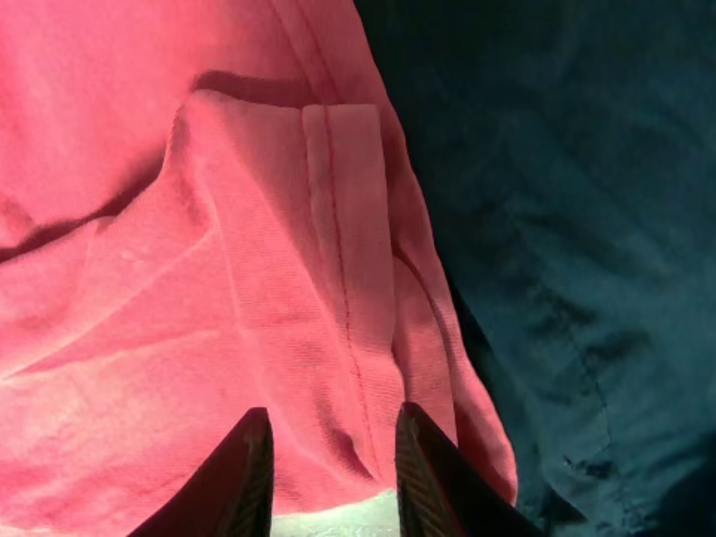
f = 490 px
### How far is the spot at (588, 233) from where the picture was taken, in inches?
5.0

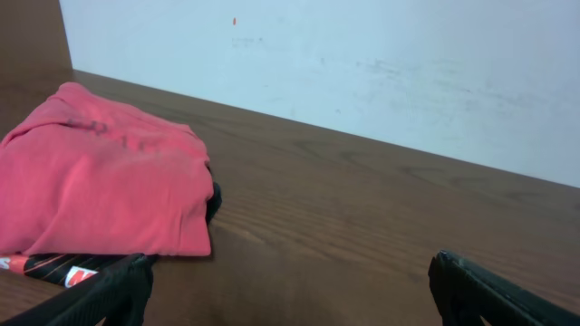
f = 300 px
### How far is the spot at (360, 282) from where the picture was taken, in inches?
11.8

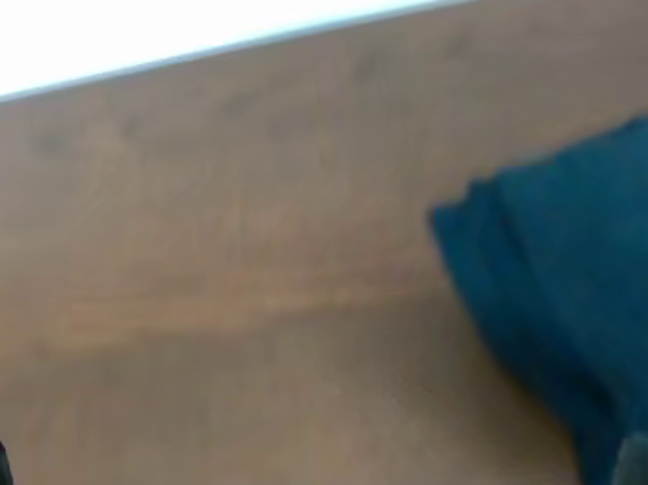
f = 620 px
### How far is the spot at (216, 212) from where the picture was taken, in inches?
20.6

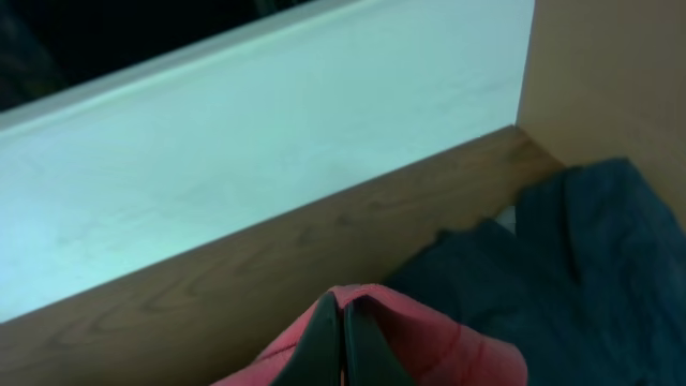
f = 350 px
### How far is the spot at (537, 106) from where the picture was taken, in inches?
27.5

